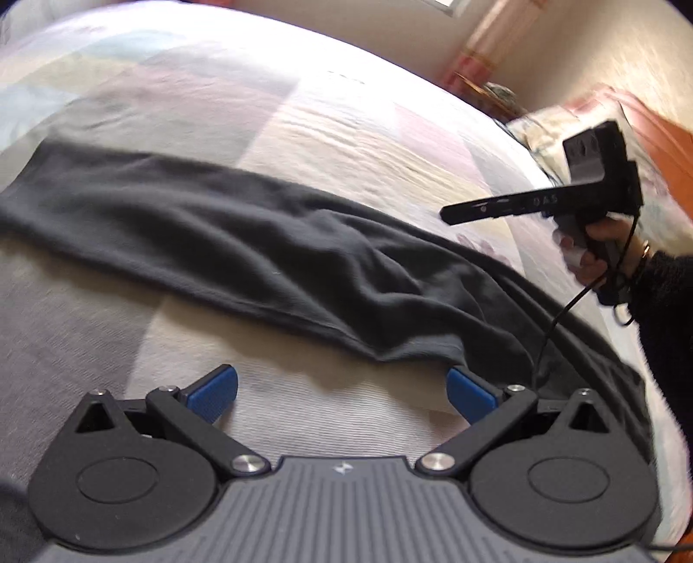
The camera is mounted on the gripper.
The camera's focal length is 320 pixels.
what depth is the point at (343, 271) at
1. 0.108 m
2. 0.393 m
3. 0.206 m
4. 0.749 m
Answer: 3
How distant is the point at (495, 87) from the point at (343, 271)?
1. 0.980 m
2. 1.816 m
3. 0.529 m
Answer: 2
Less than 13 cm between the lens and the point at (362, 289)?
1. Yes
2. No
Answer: 2
